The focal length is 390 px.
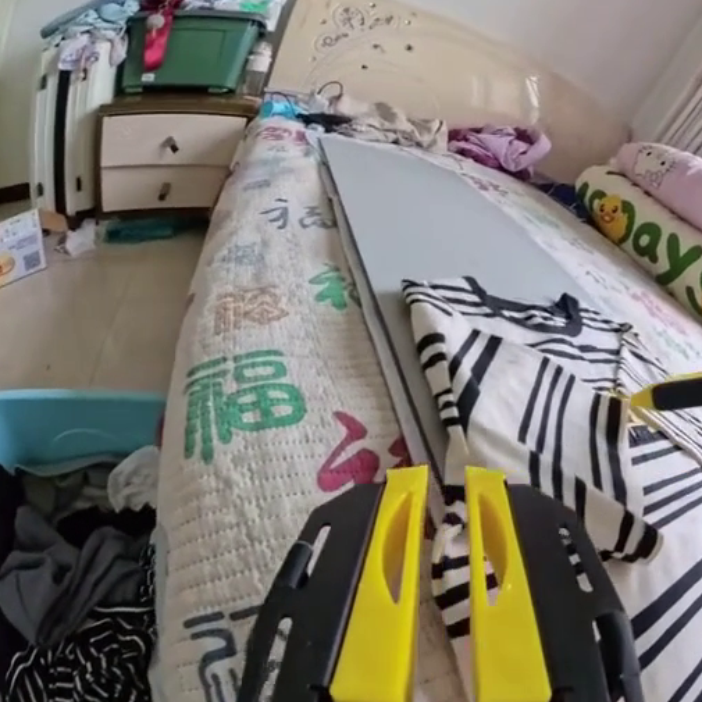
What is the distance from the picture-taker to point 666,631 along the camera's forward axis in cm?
15.9

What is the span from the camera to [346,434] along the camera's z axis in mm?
284

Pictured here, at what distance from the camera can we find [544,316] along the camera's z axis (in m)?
0.489

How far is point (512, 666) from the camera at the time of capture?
4.8 centimetres

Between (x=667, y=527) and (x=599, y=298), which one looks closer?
(x=667, y=527)

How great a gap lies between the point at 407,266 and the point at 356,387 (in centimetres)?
23.1

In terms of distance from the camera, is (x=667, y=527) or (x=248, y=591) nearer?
(x=248, y=591)

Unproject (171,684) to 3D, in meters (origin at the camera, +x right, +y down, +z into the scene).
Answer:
(-0.113, 0.167, 0.153)

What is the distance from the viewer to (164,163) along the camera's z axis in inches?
52.66

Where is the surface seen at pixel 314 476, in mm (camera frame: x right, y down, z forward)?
(-25, 80, 247)

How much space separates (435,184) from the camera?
994 millimetres

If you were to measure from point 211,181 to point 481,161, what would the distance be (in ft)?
3.741

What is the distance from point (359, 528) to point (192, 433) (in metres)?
0.221

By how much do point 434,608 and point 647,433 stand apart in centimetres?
33.9

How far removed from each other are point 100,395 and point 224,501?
396 millimetres

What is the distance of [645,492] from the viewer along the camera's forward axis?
26.9cm

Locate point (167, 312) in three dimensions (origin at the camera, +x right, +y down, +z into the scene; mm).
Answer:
(-561, -141, 1175)

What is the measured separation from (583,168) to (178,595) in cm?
263.8

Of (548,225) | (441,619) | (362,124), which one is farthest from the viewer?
(362,124)

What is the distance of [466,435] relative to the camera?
0.258m

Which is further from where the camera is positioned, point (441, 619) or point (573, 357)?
point (573, 357)

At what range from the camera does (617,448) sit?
11.94 inches

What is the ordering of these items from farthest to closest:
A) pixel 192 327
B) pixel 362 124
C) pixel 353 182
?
pixel 362 124 → pixel 353 182 → pixel 192 327
